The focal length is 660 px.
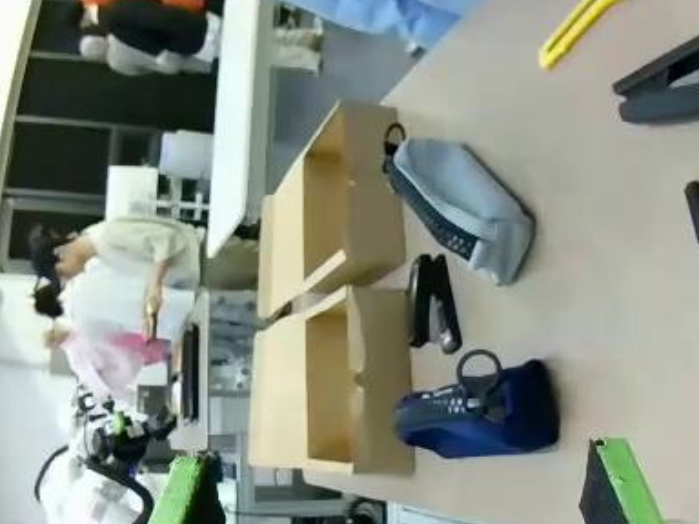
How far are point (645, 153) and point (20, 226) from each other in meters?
6.52

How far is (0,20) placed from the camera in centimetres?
554.2

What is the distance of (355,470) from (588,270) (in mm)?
399

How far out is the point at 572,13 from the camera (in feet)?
1.87

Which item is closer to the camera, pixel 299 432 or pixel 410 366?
pixel 410 366

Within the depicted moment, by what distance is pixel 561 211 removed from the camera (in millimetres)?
590

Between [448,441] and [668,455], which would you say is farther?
[448,441]

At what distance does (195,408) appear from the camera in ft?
8.31

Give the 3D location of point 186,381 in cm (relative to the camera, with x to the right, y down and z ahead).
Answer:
(-68.6, 49.6, 270.1)

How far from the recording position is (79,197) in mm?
6322

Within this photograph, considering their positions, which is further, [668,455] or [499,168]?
[499,168]

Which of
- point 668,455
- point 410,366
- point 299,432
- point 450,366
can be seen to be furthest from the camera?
point 299,432

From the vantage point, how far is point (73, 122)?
20.919ft

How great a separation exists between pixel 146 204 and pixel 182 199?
0.49 m

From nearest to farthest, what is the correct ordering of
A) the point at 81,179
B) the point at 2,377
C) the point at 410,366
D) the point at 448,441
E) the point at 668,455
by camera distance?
the point at 668,455 < the point at 448,441 < the point at 410,366 < the point at 2,377 < the point at 81,179

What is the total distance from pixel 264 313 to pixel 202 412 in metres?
1.42

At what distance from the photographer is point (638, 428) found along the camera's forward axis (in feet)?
1.56

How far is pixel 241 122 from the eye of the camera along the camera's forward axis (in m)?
2.19

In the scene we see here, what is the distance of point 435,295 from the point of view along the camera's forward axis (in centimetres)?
76.2

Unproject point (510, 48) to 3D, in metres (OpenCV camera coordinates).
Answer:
(0.174, -0.234, 0.684)

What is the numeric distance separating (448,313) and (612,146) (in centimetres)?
29.3

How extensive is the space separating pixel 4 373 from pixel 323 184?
5.52 meters

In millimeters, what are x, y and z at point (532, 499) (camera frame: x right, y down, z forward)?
(174, 225, 587)
